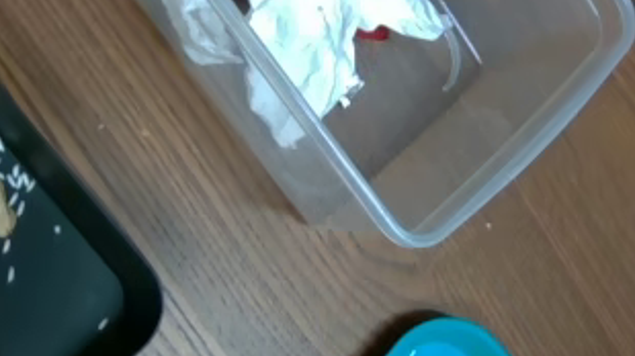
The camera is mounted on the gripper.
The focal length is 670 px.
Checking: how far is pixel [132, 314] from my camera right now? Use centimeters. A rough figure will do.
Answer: 32 centimeters
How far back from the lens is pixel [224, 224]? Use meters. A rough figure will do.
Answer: 0.35 meters
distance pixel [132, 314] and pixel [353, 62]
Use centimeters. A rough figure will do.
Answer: 17 centimeters
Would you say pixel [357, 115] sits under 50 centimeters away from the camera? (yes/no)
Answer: yes
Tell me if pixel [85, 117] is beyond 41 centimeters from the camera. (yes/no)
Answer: no
